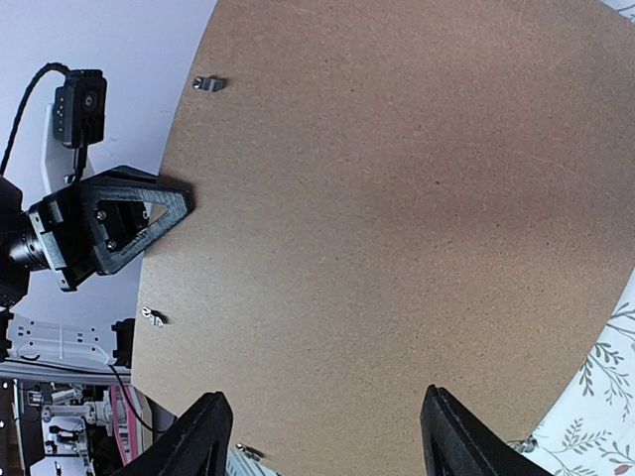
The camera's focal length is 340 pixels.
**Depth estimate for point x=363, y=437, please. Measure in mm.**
It's roughly 203 mm from the lens.

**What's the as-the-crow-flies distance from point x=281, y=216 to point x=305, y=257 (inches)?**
About 1.0 in apart.

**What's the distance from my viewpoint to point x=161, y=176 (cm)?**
It's 20.4 cm away.

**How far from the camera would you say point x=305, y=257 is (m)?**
0.191 m or so.

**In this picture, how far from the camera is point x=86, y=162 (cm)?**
It's roughly 20.4 cm from the lens.

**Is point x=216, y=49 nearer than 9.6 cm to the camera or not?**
no

